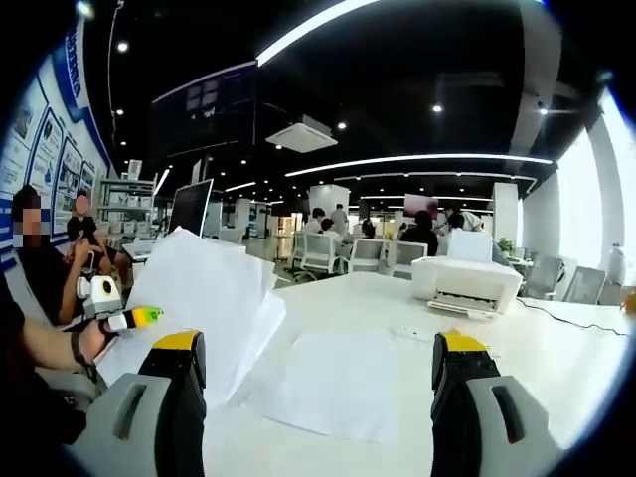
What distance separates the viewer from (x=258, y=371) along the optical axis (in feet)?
0.932

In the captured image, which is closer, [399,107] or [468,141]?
[399,107]

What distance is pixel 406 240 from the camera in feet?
8.245

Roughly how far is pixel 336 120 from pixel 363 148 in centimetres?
117.7

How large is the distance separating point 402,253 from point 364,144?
103.32 inches

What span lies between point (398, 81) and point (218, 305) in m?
3.004

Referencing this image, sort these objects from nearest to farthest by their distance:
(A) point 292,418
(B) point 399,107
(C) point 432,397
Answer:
(A) point 292,418 → (C) point 432,397 → (B) point 399,107

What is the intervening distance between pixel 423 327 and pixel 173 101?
1.241 meters

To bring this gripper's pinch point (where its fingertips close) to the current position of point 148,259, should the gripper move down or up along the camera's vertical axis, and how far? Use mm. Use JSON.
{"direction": "up", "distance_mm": 26}

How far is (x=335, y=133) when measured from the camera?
136.89 inches

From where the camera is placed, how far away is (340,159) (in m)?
4.678

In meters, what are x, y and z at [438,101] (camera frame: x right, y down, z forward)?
(1.730, -2.008, 2.146)

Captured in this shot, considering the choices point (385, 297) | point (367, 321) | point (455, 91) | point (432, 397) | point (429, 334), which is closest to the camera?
point (432, 397)

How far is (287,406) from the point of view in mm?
211

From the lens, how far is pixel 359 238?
270.2 cm

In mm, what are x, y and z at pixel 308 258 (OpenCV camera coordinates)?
(-148, 262, 3095)

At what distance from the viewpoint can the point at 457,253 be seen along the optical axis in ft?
2.627

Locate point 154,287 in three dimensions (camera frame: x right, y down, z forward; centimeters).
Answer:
(-24.1, 6.8, 23.3)

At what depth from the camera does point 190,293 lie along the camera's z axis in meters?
0.243

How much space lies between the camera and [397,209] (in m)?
5.388

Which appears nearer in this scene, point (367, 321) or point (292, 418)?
point (292, 418)

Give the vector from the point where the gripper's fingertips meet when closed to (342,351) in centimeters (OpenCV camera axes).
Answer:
(3.6, 16.2, 24.3)

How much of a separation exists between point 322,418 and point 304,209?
4657mm

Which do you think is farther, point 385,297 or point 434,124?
point 434,124

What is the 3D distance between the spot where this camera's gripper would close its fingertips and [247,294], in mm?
164

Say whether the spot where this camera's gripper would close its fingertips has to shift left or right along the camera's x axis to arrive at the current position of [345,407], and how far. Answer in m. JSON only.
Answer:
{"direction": "right", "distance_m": 0.025}

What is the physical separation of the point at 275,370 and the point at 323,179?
5481 millimetres
